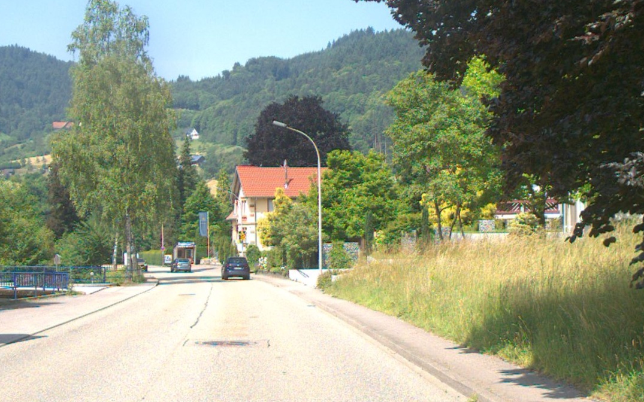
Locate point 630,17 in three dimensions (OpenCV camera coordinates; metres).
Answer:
(2.23, -1.27, 7.14)

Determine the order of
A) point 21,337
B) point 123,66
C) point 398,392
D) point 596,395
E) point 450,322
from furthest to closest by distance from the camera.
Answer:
point 123,66 > point 21,337 > point 450,322 > point 398,392 > point 596,395

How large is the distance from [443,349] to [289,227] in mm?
49012

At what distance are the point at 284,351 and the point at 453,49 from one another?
19.4ft

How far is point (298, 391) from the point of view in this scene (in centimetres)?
1095

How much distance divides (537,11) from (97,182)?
5282 centimetres

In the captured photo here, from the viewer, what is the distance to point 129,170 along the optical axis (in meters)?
59.3

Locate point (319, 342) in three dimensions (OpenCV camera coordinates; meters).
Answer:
(-0.05, 2.45, 17.45)

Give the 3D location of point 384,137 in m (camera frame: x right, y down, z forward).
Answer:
(2.72, -2.64, 42.34)

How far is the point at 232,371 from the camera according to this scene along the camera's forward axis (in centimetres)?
1277

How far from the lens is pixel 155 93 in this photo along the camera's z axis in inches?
2691

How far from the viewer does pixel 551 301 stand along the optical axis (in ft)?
47.5

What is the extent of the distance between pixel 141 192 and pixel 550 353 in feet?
167

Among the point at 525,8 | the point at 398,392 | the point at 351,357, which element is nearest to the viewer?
the point at 525,8

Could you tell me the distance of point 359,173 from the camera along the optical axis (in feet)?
245

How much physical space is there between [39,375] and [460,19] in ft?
23.0

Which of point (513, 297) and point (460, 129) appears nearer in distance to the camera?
point (513, 297)

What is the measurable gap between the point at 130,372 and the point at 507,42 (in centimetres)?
673

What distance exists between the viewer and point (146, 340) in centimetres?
1789

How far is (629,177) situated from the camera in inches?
292

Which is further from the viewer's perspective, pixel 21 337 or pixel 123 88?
pixel 123 88

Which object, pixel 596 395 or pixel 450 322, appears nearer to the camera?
pixel 596 395

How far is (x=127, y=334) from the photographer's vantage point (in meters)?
19.7
